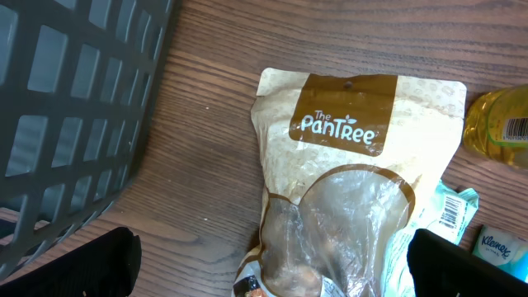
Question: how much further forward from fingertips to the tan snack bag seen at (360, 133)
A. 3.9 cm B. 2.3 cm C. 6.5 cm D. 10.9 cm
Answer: D.

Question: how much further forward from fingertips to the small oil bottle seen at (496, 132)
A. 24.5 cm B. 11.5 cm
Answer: B.

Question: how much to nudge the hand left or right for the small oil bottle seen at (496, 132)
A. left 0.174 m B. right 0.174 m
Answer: B.

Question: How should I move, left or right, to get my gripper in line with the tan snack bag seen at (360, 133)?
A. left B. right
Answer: B.

